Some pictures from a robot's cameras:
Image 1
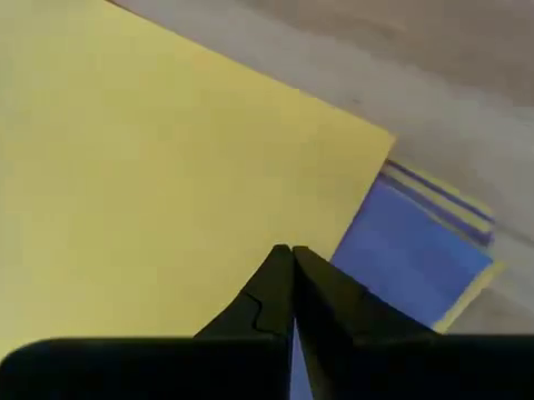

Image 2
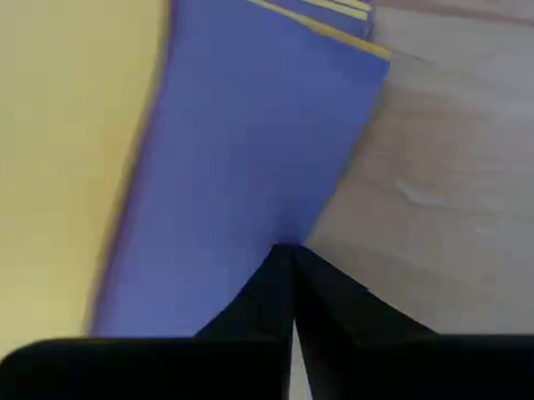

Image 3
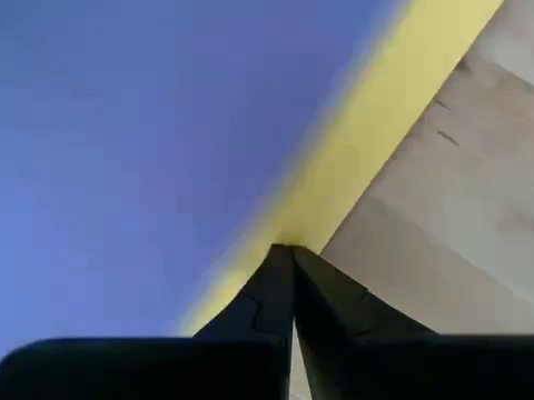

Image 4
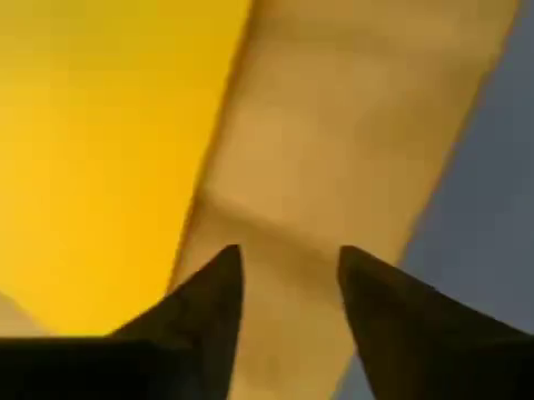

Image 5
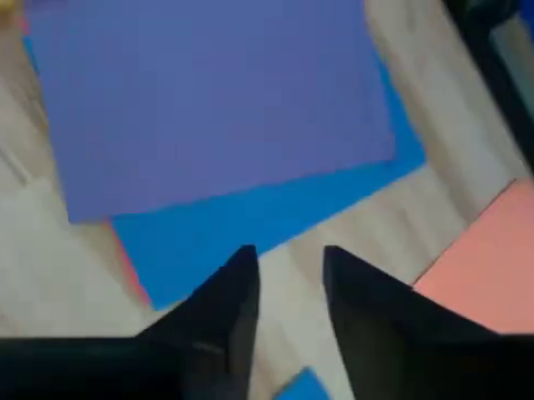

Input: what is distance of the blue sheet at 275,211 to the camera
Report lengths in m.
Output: 0.324 metres, roughly.
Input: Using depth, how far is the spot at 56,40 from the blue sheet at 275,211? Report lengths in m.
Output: Estimated: 0.222 metres.
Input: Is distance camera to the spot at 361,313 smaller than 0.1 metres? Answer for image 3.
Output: yes
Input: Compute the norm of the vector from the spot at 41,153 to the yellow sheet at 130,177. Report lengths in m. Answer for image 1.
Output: Close to 0.056 metres.
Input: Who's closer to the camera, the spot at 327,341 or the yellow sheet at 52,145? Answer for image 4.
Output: The spot at 327,341 is the nearer one.
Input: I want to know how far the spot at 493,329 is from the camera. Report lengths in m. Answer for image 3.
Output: The camera is 0.102 metres from the spot at 493,329.
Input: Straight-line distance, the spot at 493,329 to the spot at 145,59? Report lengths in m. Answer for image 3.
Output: approx 0.127 metres
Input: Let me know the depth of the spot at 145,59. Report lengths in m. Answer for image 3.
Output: About 0.104 metres from the camera.
